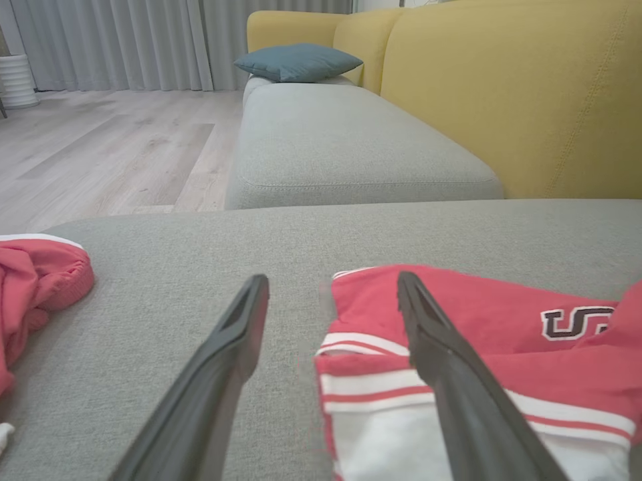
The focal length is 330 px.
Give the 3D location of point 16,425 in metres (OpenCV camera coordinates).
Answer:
(-0.178, 0.108, 0.181)

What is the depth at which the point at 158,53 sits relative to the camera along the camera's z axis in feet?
10.40

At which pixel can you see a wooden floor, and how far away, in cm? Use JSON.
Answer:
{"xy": [70, 147], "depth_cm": 175.3}

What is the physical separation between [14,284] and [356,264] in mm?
263

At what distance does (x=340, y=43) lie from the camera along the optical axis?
2.24 metres

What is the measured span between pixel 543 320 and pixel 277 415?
0.19 m

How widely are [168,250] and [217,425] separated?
30.1cm

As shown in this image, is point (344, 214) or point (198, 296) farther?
point (344, 214)

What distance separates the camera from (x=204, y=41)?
317.5 cm

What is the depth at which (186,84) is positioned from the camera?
3349 millimetres

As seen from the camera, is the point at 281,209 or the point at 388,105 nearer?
the point at 281,209

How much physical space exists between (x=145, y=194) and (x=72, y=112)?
1.79 meters

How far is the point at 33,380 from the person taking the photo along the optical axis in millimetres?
206

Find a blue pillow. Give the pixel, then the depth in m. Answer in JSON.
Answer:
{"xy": [297, 61], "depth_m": 1.540}

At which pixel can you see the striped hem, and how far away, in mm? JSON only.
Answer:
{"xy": [560, 416], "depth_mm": 158}

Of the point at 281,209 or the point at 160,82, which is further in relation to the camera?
the point at 160,82

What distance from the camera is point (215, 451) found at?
0.06m

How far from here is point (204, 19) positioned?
3.13 metres

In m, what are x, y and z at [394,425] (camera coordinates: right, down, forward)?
(0.036, 0.091, 0.155)

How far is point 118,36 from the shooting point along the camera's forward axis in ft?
10.05
